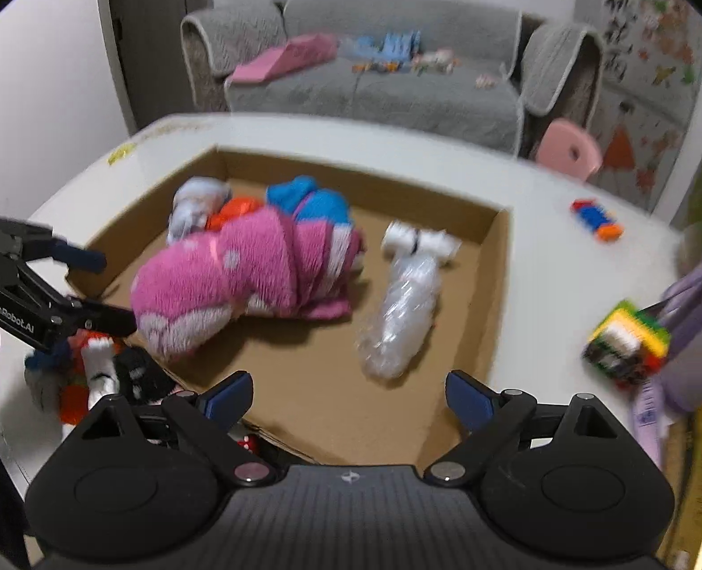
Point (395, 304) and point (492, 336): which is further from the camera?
Point (395, 304)
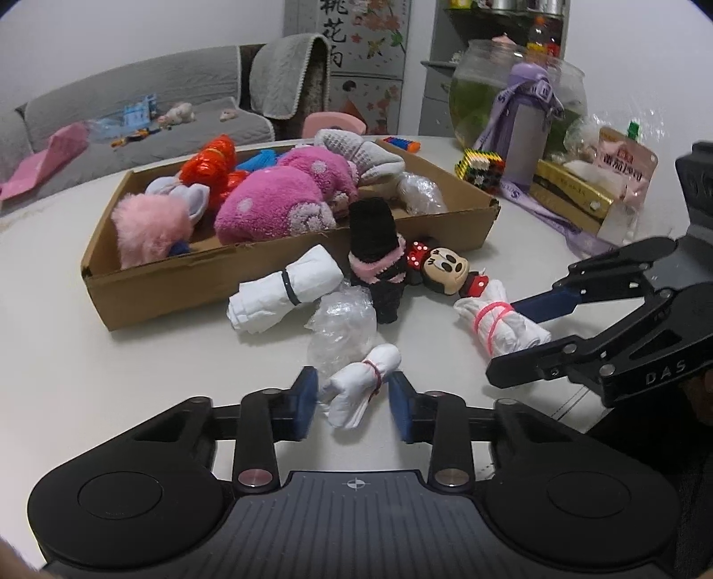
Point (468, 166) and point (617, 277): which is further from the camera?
Point (468, 166)
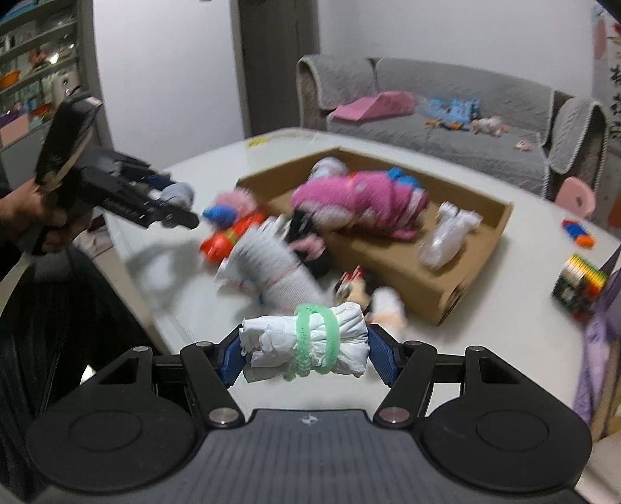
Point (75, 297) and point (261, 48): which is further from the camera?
Point (261, 48)
